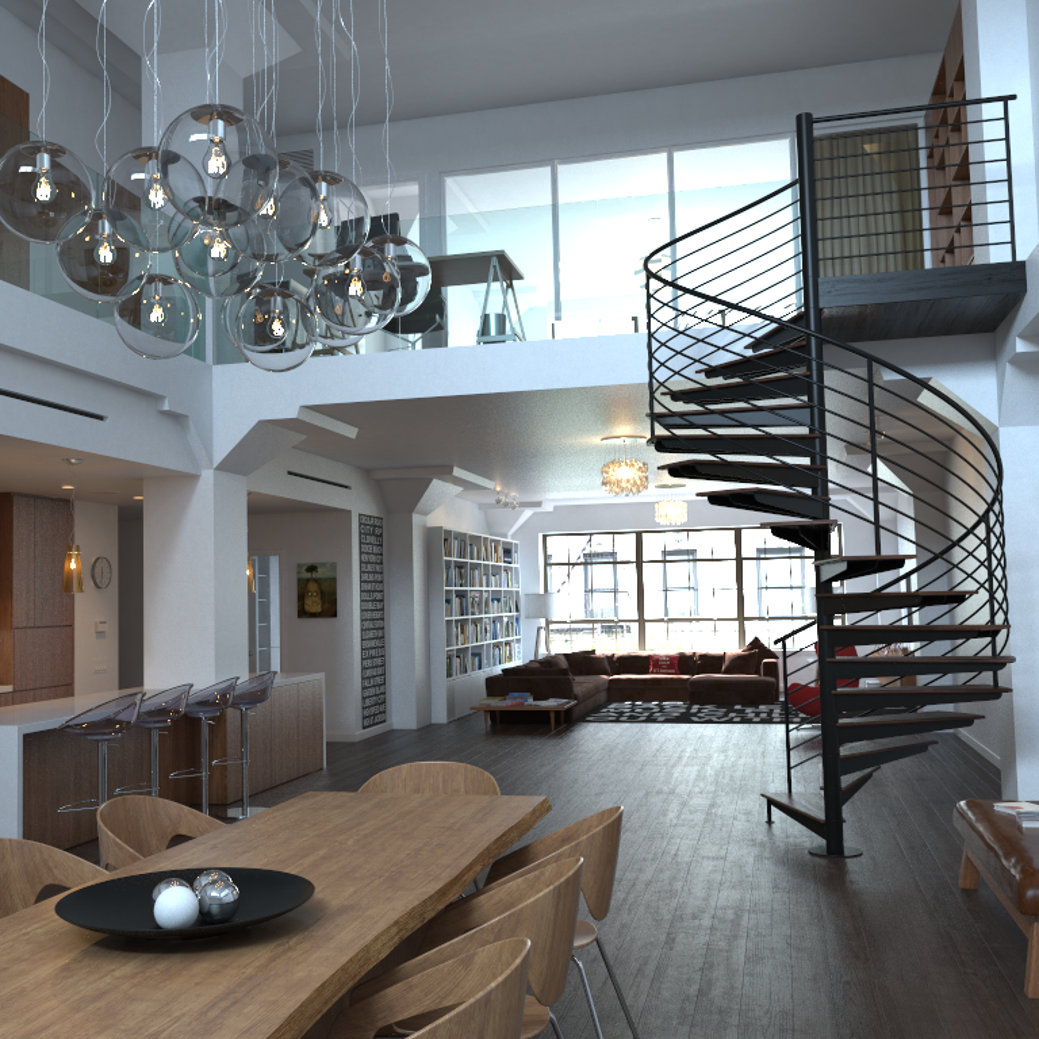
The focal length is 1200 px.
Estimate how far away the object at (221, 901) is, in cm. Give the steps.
Endpoints: (218, 880), (218, 923)
True size: about 9.7 cm
Size in the image = 923 - 880 = 43 px
Distance = focal length * true size / size in the image = 1200 * 9.7 / 43 = 270.7 cm
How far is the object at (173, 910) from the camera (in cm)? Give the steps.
Endpoints: (153, 907), (199, 907)
True size: about 10.3 cm
Size in the image = 199 - 153 = 46 px
Distance = focal length * true size / size in the image = 1200 * 10.3 / 46 = 268.7 cm
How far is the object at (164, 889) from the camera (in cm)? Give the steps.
Endpoints: (152, 897), (185, 880)
True size: about 8.8 cm
Size in the image = sqrt((185 - 152)^2 + (897 - 880)^2) = 37 px
Distance = focal length * true size / size in the image = 1200 * 8.8 / 37 = 285.4 cm
